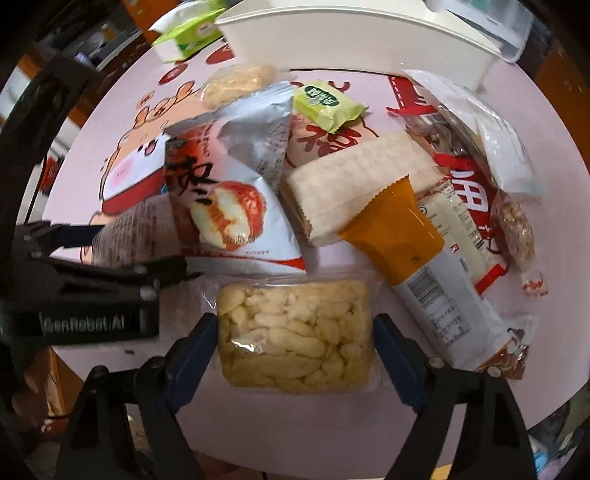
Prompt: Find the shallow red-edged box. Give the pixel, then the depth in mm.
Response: no shallow red-edged box visible

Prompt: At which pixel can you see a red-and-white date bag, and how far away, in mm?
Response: (229, 210), 105mm

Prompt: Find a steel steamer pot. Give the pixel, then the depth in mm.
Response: no steel steamer pot visible

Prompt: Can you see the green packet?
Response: yes

